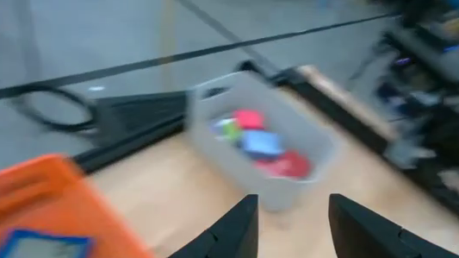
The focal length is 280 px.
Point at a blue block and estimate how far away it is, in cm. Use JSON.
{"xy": [261, 144], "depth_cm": 41.5}
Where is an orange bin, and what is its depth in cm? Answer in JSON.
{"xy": [45, 200], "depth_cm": 26.6}
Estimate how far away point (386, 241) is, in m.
0.07
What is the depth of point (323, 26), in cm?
393.1
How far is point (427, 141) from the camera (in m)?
0.57
